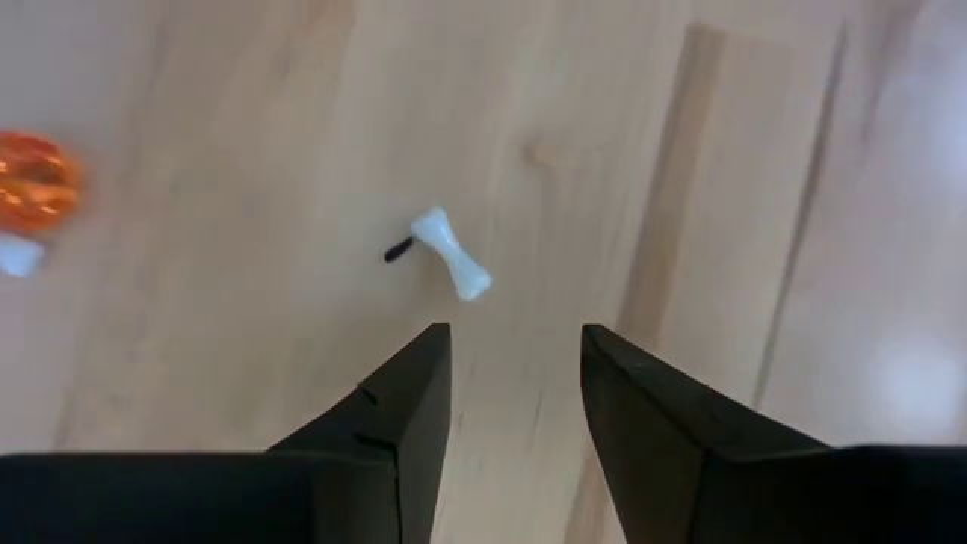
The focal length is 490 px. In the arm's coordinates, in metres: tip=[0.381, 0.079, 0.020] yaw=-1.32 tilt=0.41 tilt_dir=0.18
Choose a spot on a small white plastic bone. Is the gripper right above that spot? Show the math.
Small white plastic bone: pixel (452, 253)
Where the gripper would land: (517, 343)
Offset right in the image ≈ -0.017 m
Offset up in the image ≈ 0.024 m
Image right, in the arm's axes = (cos(yaw), sin(yaw)) = (cos(-1.32), sin(-1.32)) = (0.248, -0.969)
Image up, in the arm's axes = (-sin(yaw), cos(yaw)) = (0.969, 0.248)
Move = offset right × image right + offset up × image up = -0.017 × (0.248, -0.969) + 0.024 × (0.969, 0.248) = (0.019, 0.022) m
Goal = tip + move = (0.381, 0.079) + (0.019, 0.022) = (0.400, 0.101) m
Distance to move = √(0.019² + 0.022²) = 0.029 m
Lined up (within 0.02 m)? 0.029 ≥ 0.02, so no
